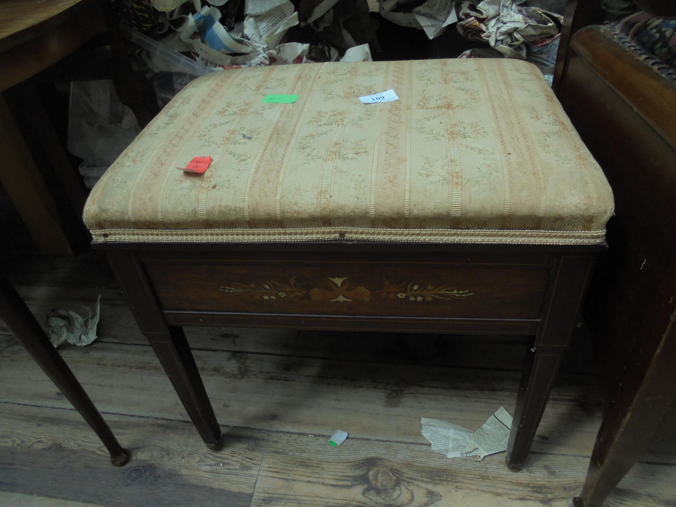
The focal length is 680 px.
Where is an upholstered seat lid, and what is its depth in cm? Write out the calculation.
Pixel: (360, 160)
Edges: (109, 168), (587, 156)
Span in the image = √((587 - 109)² + (168 - 156)²) = 478 px
Actual span ≈ 50.6 cm
Distance from the camera = focal length × actual span / span in the image = 680 × 50.6 / 478 = 72.0 cm
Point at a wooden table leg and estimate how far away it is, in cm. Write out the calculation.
Pixel: (548, 353)
Edges: (512, 468), (579, 255)
Span in the image = √((579 - 512)² + (468 - 255)²) = 223 px
Actual span ≈ 25.1 cm
Distance from the camera = focal length × actual span / span in the image = 680 × 25.1 / 223 = 76.5 cm
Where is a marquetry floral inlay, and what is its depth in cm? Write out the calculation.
Pixel: (345, 291)
Edges: (219, 288), (472, 292)
Span in the image = √((472 - 219)² + (292 - 288)²) = 253 px
Actual span ≈ 28.1 cm
Distance from the camera = focal length × actual span / span in the image = 680 × 28.1 / 253 = 75.5 cm
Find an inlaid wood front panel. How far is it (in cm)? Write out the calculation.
Pixel: (353, 288)
Edges: (153, 285), (543, 291)
Span in the image = √((543 - 153)² + (291 - 285)²) = 390 px
Actual span ≈ 43.0 cm
Distance from the camera = focal length × actual span / span in the image = 680 × 43.0 / 390 = 75.0 cm
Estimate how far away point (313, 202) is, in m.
0.683
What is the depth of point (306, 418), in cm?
102.2
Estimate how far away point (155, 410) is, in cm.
106.0
